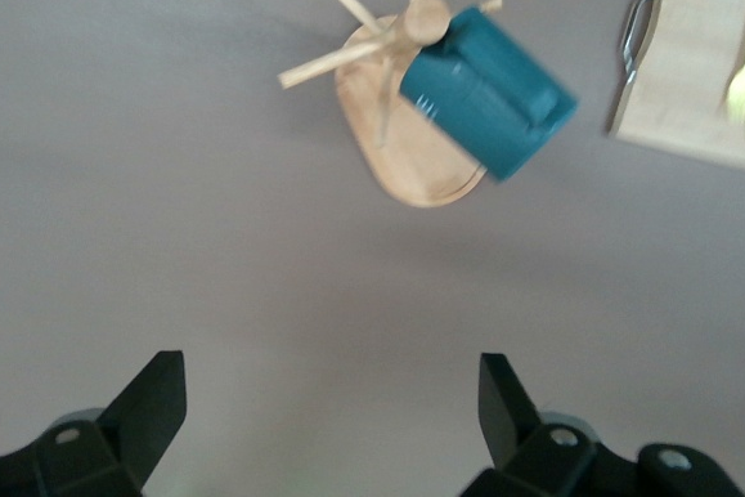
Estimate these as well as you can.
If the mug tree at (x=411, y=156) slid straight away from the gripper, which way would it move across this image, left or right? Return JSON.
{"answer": "right"}

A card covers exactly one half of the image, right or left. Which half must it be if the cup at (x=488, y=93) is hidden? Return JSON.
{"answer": "right"}

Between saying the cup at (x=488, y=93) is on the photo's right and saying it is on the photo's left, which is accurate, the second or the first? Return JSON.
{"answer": "the first"}

